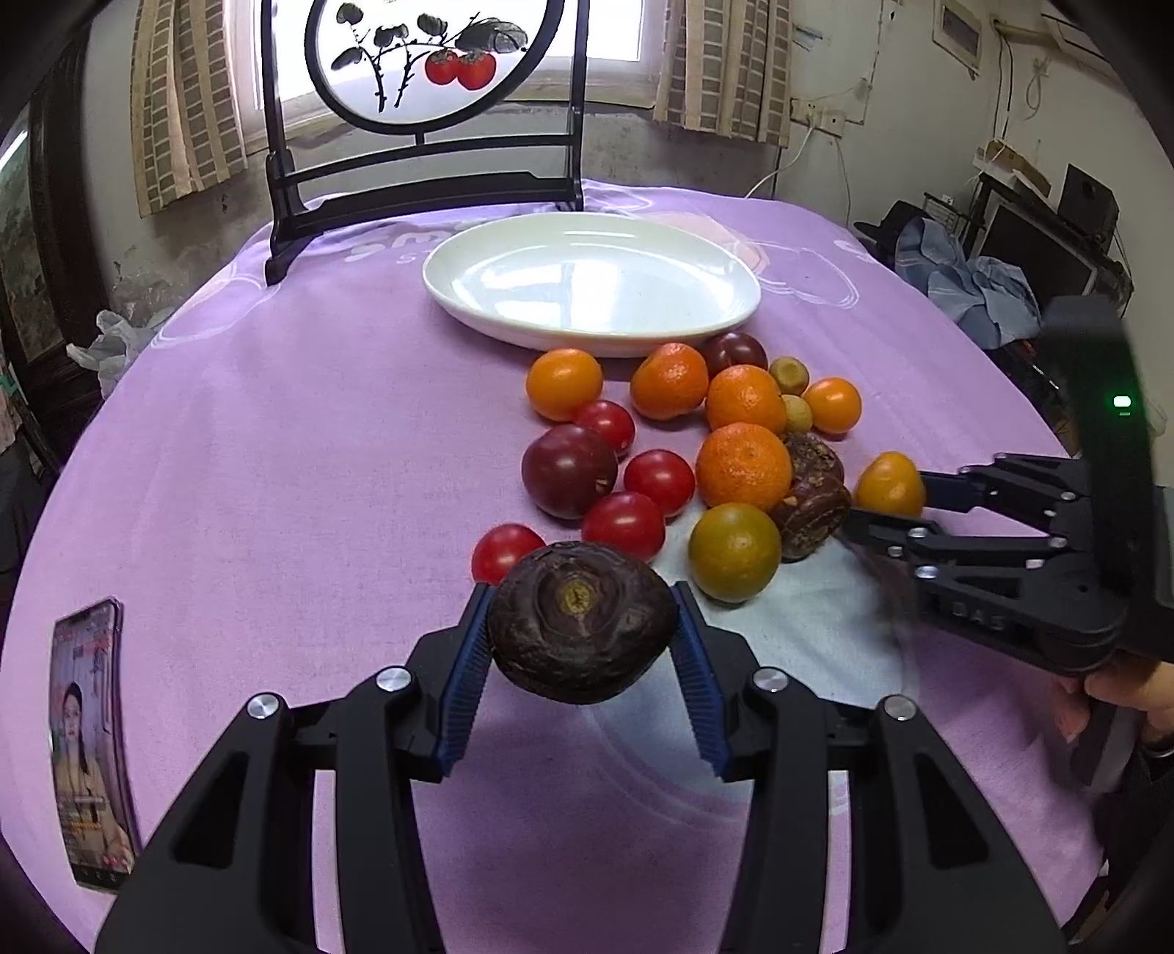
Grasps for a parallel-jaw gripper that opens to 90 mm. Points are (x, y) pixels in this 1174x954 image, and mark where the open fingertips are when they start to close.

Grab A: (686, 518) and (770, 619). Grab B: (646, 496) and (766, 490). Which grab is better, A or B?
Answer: A

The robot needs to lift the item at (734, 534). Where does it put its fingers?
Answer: [[665, 531], [782, 606]]

